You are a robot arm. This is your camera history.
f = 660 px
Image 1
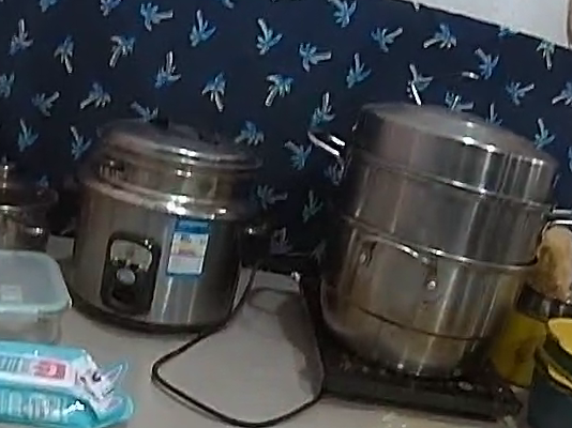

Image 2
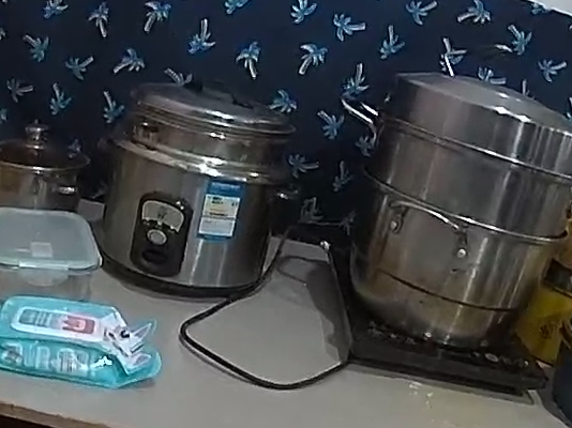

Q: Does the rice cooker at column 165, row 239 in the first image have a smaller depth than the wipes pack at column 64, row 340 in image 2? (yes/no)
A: no
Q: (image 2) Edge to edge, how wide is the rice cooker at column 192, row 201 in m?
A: 0.230
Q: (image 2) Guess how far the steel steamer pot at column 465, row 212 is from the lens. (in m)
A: 0.750
